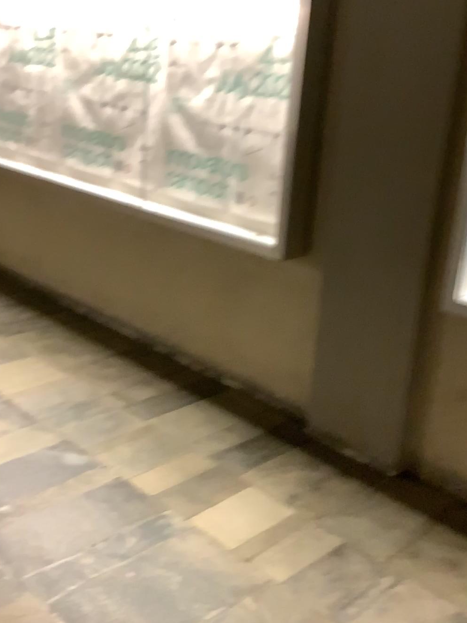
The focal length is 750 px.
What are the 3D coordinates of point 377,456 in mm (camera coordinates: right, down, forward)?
(562, 566, 2949)

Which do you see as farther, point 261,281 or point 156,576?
point 261,281

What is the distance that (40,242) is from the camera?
4537mm

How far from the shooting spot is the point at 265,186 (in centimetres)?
319

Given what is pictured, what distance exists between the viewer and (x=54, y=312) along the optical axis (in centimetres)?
451

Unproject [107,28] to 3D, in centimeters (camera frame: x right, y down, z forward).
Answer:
(-63, -140, 372)

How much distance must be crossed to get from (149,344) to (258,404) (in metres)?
0.79

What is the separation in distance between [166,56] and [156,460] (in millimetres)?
1825

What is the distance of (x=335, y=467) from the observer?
304 centimetres

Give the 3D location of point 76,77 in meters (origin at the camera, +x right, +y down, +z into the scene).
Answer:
(-0.83, -1.24, 3.96)

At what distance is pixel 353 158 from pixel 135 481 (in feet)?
4.77

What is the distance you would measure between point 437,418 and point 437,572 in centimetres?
61

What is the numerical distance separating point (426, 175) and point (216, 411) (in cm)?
145

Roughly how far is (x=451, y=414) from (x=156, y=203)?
175 cm

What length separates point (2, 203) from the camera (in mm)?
4752

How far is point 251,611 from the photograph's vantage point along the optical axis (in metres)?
2.20

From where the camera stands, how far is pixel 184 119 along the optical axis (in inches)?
136

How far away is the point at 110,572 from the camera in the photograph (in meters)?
2.32

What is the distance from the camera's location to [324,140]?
2945mm
